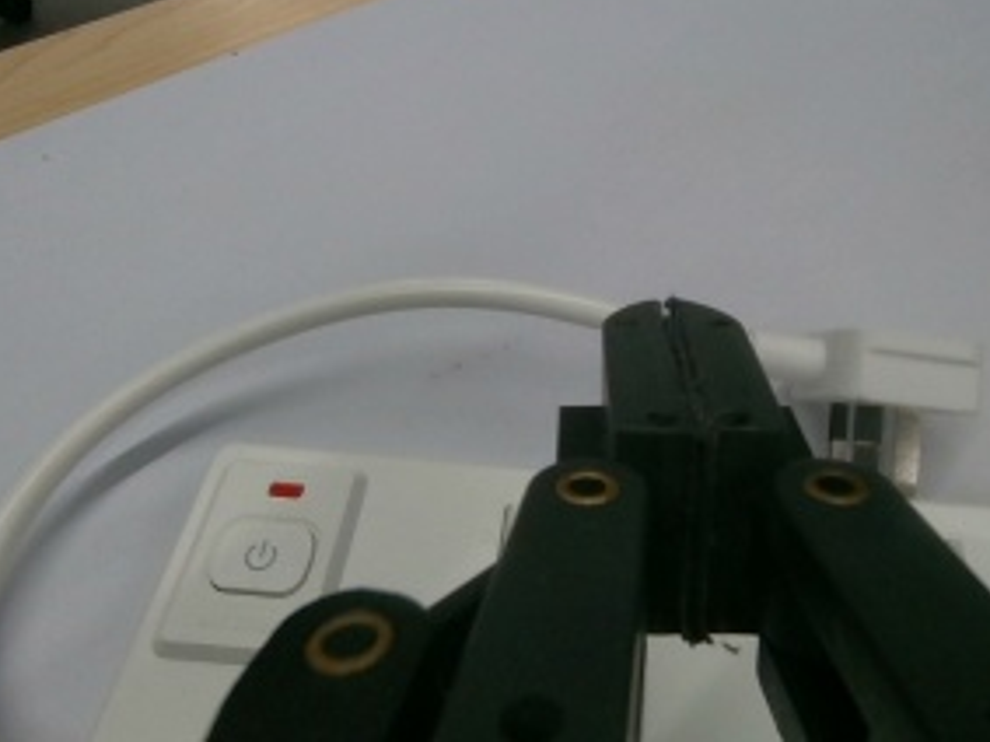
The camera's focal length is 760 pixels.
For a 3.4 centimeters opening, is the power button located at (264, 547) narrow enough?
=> Yep.
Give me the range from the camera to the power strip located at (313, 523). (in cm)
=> About 14.5 centimeters.
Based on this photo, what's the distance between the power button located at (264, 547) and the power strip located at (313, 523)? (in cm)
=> About 0.9 centimeters.
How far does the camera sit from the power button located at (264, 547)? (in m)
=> About 0.141 meters.
